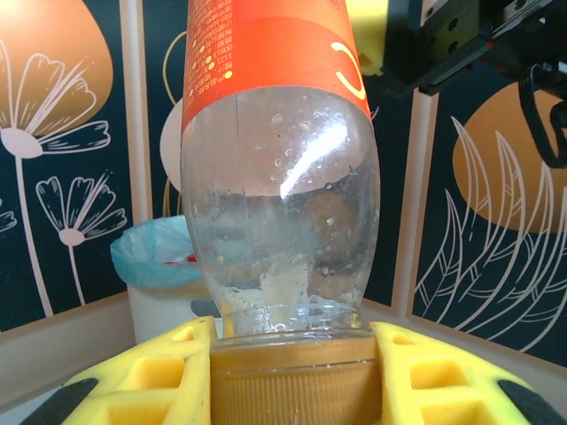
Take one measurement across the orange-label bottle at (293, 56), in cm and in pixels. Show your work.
Physical span: about 4.9 cm
Opposite edges: (185, 64), (355, 53)
Apparent span = sqrt((355 - 185)^2 + (64 - 53)^2) = 170 px
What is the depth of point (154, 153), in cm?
70.7
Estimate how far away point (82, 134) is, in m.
0.597
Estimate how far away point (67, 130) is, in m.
0.578
